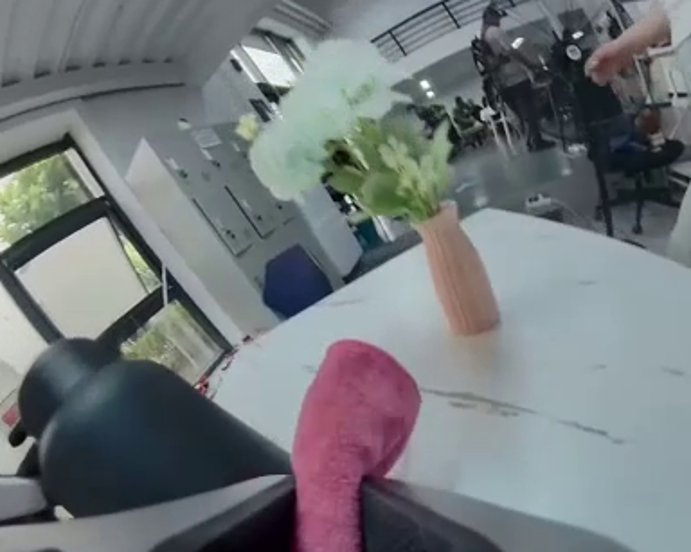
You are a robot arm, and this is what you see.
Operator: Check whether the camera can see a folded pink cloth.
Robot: Yep
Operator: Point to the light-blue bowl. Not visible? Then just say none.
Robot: none
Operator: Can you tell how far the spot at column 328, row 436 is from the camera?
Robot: Approximately 9.2 cm
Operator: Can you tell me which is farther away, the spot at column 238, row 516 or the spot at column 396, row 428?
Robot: The spot at column 396, row 428
